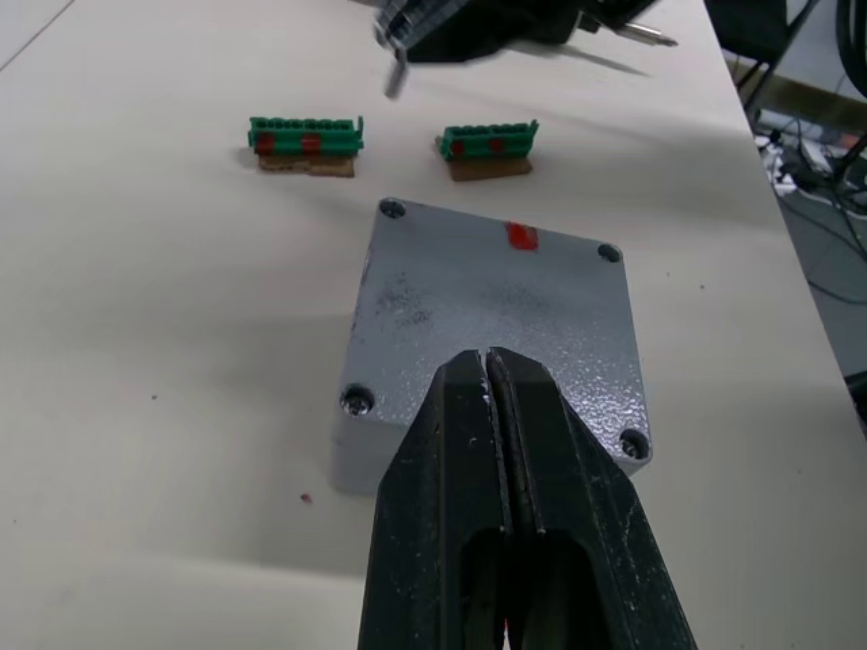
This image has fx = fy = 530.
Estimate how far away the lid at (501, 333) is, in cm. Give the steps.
Real size ≈ 7.7 cm
Endpoints: (357, 306), (639, 360)
Apparent size = √((639 - 357)² + (360 - 306)²) = 287 px
Depth = focal length × real size / apparent size = 530 × 7.7 / 287 = 14.2 cm
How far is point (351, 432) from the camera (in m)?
0.123
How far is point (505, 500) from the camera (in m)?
0.061
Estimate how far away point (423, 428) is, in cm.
7.6
